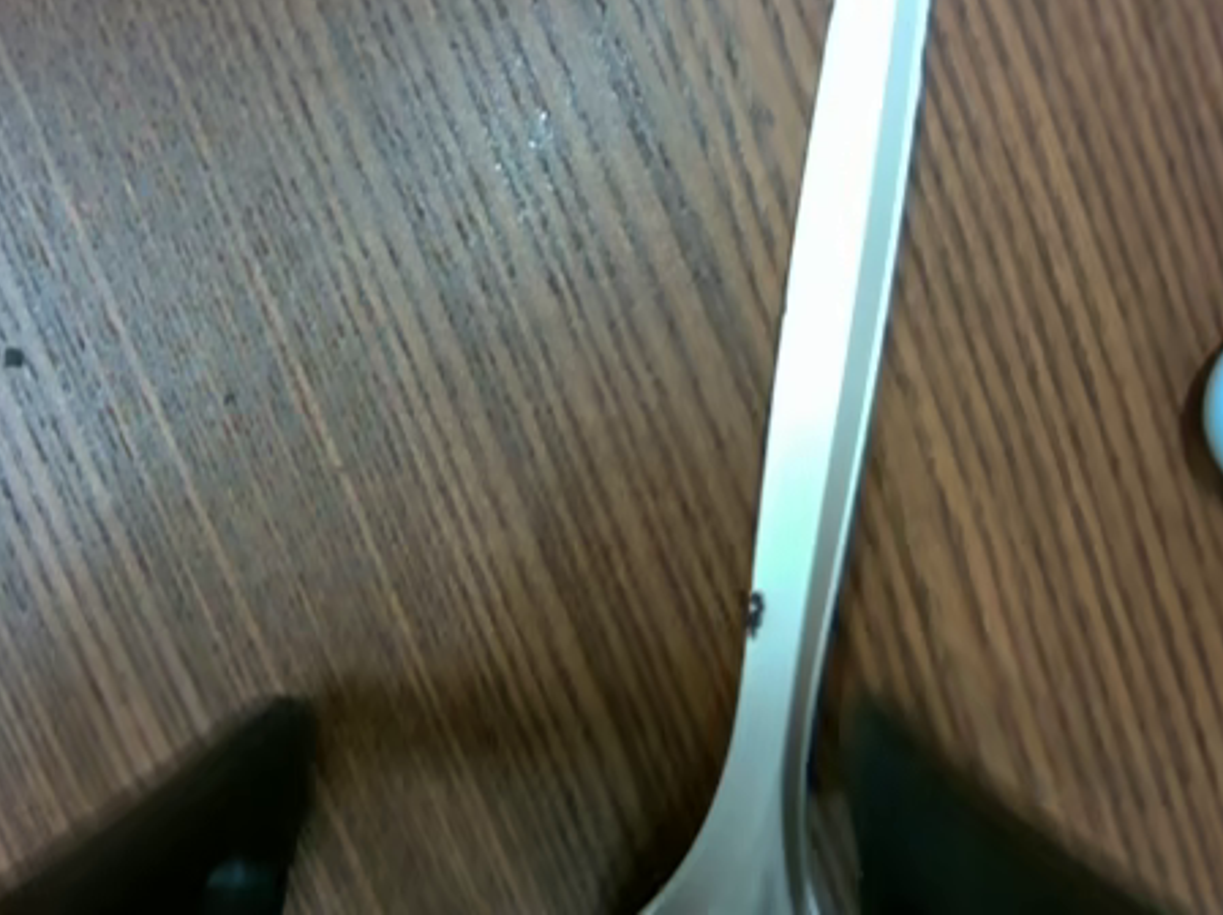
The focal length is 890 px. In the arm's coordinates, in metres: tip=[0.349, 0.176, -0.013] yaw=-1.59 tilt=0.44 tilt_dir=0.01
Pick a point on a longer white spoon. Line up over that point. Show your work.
Longer white spoon: at (744, 870)
Spot straight below the gripper: (571, 726)
Gap right in the picture ≈ 0.019 m
Gap up in the picture ≈ -0.016 m
Picture right, in the arm's axes = (cos(yaw), sin(yaw)) = (cos(-1.59), sin(-1.59)) = (-0.019, -1.000)
Picture up, in the arm's axes = (-sin(yaw), cos(yaw)) = (1.000, -0.019)
Move = gap right × picture right + gap up × picture up = 0.019 × (-0.019, -1.000) + (-0.016) × (1.000, -0.019) = (-0.016, -0.019) m
Target = tip + move = (0.349, 0.176) + (-0.016, -0.019) = (0.333, 0.157) m
Distance to move = √((-0.016)² + (-0.019)²) = 0.025 m
Lined up already (within 0.02 m)? 0.025 ≥ 0.02, so no
